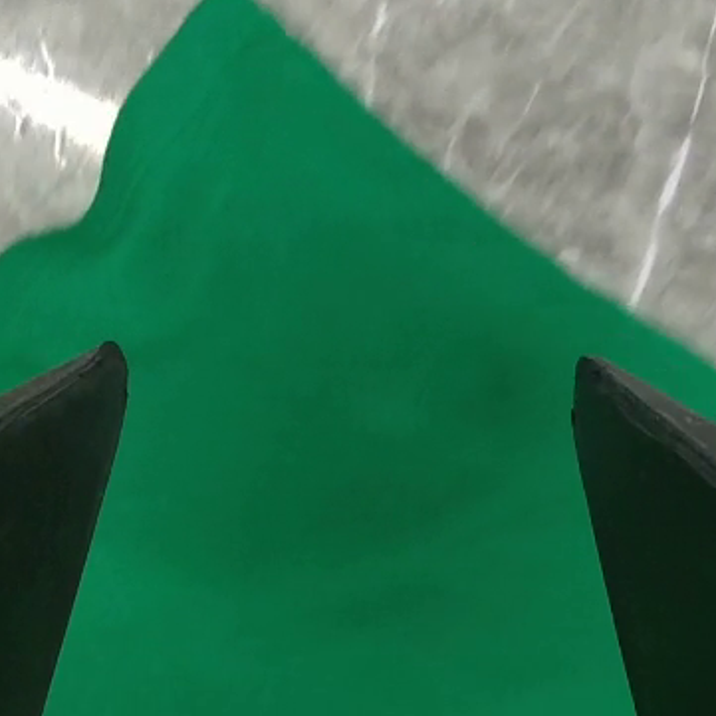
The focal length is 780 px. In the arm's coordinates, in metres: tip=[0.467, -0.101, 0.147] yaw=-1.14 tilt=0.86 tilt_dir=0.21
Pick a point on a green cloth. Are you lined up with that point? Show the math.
Green cloth: pixel (344, 556)
Where the gripper would land if lowered straight down: (270, 310)
Error right in the picture ≈ 0.028 m
Error up in the picture ≈ -0.092 m
Picture right, in the arm's axes = (cos(yaw), sin(yaw)) = (cos(-1.14), sin(-1.14)) = (0.418, -0.909)
Picture up, in the arm's axes = (-sin(yaw), cos(yaw)) = (0.909, 0.418)
Move = error right · picture right + error up · picture up = 0.028 · (0.418, -0.909) + (-0.092) · (0.909, 0.418) = (-0.072, -0.064) m
New position = tip + move = (0.467, -0.101) + (-0.072, -0.064) = (0.395, -0.165) m
Length of the move = √((-0.072)² + (-0.064)²) = 0.096 m
Lined up (within 0.02 m)? 0.096 ≥ 0.02, so no
